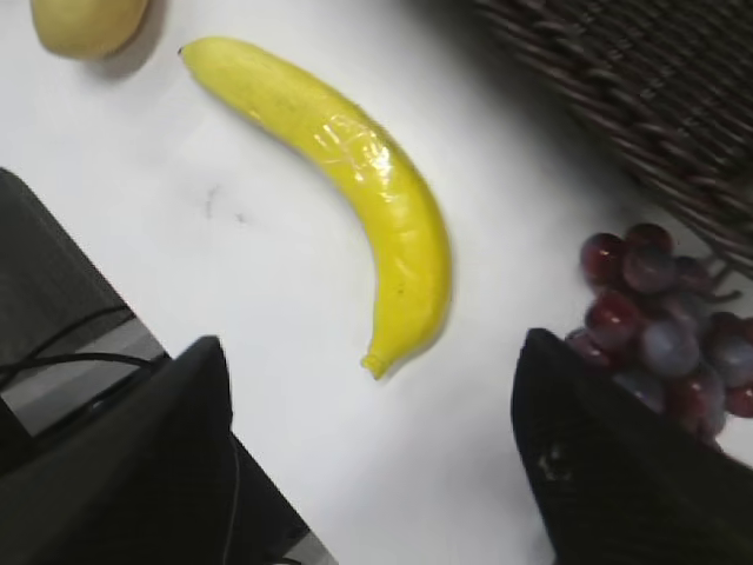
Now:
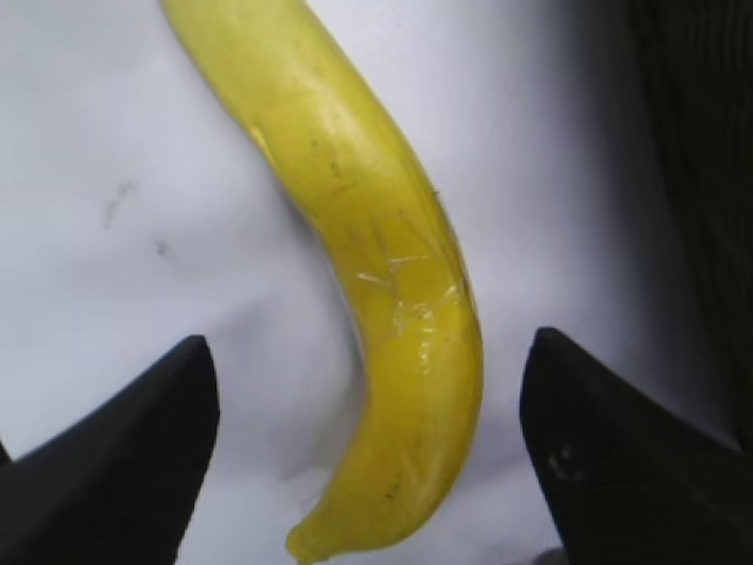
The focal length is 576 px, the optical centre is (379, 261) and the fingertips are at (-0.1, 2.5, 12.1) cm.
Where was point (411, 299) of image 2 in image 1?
[362, 161]
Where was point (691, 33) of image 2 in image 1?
out of view
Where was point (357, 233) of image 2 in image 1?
[317, 138]
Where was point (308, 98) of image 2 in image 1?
[267, 80]
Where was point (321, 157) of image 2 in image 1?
[283, 105]
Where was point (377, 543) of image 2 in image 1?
[412, 334]
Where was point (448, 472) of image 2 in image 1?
[437, 264]
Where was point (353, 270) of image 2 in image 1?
[323, 160]
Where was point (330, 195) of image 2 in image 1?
[296, 125]
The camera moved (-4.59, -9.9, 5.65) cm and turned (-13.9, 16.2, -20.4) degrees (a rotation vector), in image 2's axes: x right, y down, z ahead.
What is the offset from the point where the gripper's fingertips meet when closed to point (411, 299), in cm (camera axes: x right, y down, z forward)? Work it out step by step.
Match in image 1: (362, 161)
Lens distortion: small
Without the rotation = (362, 161) rotated by (13.9, -16.2, 20.4) degrees = (256, -29)
Parallax in y = -29 - 299 = -328 px
Pixels from centre = -29 - 261 = -290 px
Depth = (focal length * move down - pixels from centre * move ahead) / parallax = (576 * (-9.9) - (-290) * 5.65) / (-328) = (-5702.4 - (-1638.5)) / (-328) = -4063.9 / (-328) = 12.4 cm
Right of the camera = (x - centre x) * depth / focal length = (411 - 379) * 12.4 / 576 = 0.7 cm
Down from the camera = (y - centre y) * depth / focal length = (299 - 261) * 12.4 / 576 = 0.8 cm
Offset = (right, down, depth) - fingertips = (0.7, 0.8, 12.4) - (-0.1, 2.5, 12.1) = (0.8, -1.7, 0.3) cm
If I closed now, would that point be between the fingertips? maybe
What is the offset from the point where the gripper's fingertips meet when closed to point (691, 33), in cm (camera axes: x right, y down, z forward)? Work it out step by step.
Match in image 1: out of view, so can't triangulate
Estimated depth ~ 11.6 cm
Right of the camera = (x - centre x) * depth / focal length = (691 - 379) * 11.6 / 576 = 6.3 cm
Down from the camera = (y - centre y) * depth / focal length = (33 - 261) * 11.6 / 576 = -4.6 cm
Offset = (right, down, depth) - fingertips = (6.3, -4.6, 11.6) - (-0.1, 2.5, 12.1) = (6.4, -7.1, -0.5) cm
If I closed now, would that point be between the fingertips? no
